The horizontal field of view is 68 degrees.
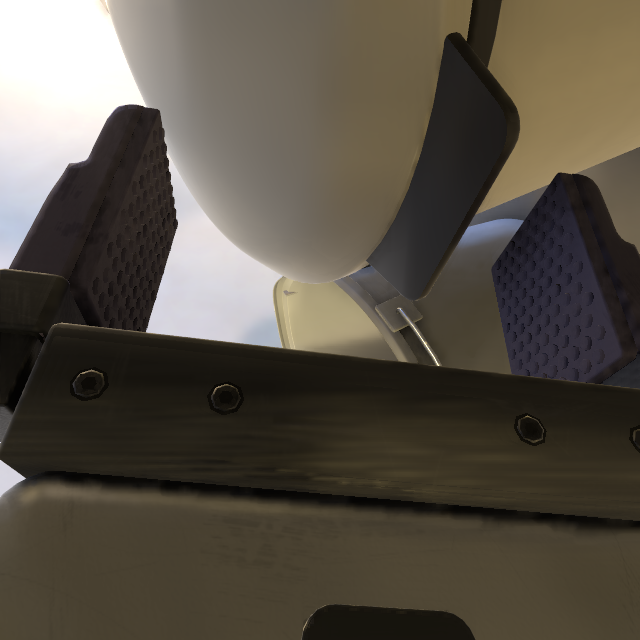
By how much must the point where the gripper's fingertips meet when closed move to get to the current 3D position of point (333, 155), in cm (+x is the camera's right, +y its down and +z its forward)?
(-0.5, -1.3, 0.4)

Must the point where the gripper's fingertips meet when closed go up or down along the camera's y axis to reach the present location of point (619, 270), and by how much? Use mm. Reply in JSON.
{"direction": "down", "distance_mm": 22}

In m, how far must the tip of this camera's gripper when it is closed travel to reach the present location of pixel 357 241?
0.031

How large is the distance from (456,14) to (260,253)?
0.123 m

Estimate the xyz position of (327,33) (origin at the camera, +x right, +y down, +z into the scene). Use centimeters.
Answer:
(0.2, -6.6, 11.0)

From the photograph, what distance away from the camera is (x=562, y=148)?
0.178 metres

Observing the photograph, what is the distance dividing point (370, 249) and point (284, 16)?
7.1 cm

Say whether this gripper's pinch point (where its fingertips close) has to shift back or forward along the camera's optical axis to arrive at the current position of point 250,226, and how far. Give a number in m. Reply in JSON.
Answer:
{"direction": "forward", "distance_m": 0.065}

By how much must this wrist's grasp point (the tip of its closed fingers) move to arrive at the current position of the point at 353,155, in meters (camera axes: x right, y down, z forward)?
(0.001, -0.013, 0.001)

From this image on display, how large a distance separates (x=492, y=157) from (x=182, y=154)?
0.473 ft

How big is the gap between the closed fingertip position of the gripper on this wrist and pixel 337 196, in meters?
0.016

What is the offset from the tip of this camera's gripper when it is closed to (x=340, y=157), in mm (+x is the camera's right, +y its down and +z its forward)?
(-3, -13, 3)

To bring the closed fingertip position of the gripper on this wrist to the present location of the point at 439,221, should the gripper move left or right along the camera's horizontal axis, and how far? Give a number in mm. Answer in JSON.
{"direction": "right", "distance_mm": 24}

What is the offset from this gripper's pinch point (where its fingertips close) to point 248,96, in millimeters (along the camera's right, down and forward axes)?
(-29, -34, 12)

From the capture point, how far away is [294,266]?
0.637 feet

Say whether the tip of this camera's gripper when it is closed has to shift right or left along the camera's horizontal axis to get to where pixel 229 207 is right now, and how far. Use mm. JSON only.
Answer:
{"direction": "left", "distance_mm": 46}

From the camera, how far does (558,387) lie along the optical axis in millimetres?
72

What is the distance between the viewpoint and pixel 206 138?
0.171 meters

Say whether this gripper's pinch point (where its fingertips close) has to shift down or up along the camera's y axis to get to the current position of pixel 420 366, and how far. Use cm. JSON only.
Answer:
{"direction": "down", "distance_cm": 3.9}

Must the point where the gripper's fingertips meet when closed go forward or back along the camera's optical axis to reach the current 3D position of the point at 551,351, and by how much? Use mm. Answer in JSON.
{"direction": "back", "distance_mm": 19}
